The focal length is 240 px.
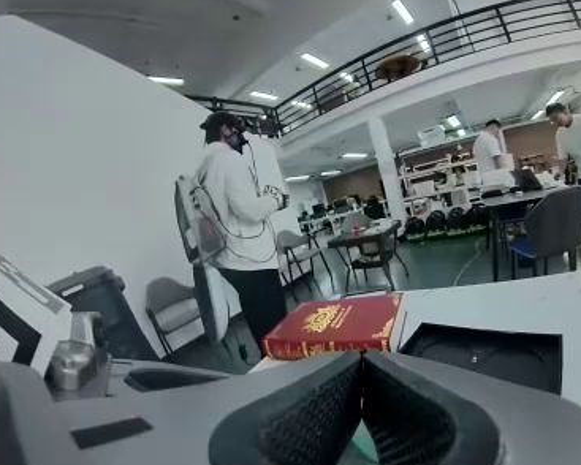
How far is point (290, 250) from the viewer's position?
123.89 inches

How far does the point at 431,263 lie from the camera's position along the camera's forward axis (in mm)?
2391

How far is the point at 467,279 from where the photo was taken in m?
1.716

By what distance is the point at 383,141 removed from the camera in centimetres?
373.6

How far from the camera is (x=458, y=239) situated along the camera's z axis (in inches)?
110.53

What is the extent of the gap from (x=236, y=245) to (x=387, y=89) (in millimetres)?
3751

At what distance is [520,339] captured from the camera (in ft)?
0.680

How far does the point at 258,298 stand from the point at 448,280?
1.707 m

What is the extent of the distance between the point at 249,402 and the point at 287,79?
6.128 m

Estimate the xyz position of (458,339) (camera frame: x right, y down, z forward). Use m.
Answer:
(0.246, 0.168, 0.285)

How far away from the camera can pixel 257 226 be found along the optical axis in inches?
49.85

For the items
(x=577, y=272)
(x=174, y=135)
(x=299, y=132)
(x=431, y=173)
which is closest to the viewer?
(x=577, y=272)

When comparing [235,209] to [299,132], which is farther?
[299,132]

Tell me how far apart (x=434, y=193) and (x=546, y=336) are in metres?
3.908

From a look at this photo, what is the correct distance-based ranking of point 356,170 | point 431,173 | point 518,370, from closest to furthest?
point 518,370, point 431,173, point 356,170

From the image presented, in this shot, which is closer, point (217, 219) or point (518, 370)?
point (518, 370)

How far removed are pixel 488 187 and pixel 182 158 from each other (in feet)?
9.998

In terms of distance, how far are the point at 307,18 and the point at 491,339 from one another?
5495mm

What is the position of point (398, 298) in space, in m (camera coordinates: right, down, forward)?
(0.214, 0.137, 0.444)

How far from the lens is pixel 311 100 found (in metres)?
4.929

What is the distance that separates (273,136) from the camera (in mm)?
5342

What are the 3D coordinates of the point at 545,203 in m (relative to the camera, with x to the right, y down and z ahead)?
(1.246, -0.158, 0.758)

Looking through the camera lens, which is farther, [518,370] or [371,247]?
[371,247]
